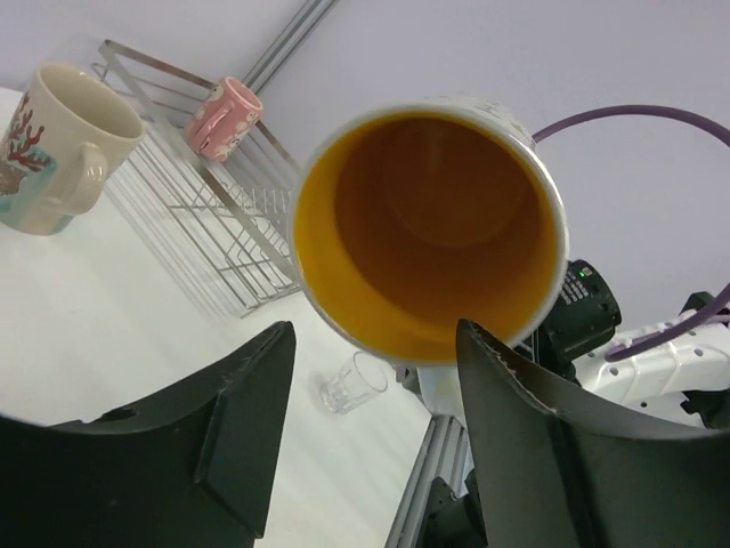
Along the viewing direction, how far away is the spot at pixel [441, 441]? (Unit: centimeters) 76.7 centimetres
camera to the spot at pixel [614, 400] distance pls
(Unit: centimeters) 38.7 centimetres
Of the spot at pixel [519, 232] and the spot at pixel [88, 273], which lies nearer to the camera? The spot at pixel [519, 232]
